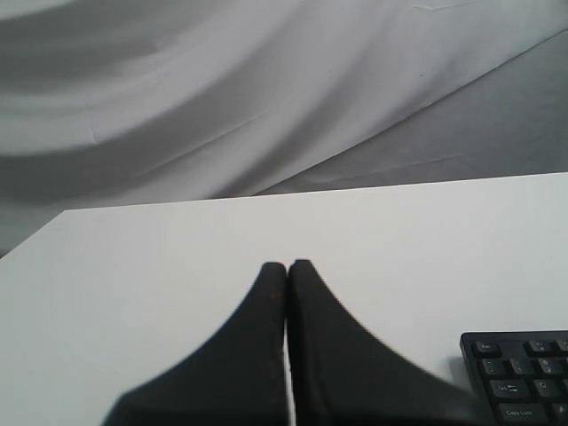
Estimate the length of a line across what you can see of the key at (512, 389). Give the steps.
Physical size ≈ 2.3 cm
Endpoints: (492, 389), (528, 389)
Size in pixels = 528 - 492 = 36 px
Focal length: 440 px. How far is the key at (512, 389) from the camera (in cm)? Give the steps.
Distance = focal length × physical size / size in pixels = 440 × 2.3 / 36 = 28.1 cm
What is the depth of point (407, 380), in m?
0.06
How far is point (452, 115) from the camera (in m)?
1.11
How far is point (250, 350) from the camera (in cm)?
7.3
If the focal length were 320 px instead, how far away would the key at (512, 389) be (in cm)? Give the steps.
Distance = focal length × physical size / size in pixels = 320 × 2.3 / 36 = 20.4 cm
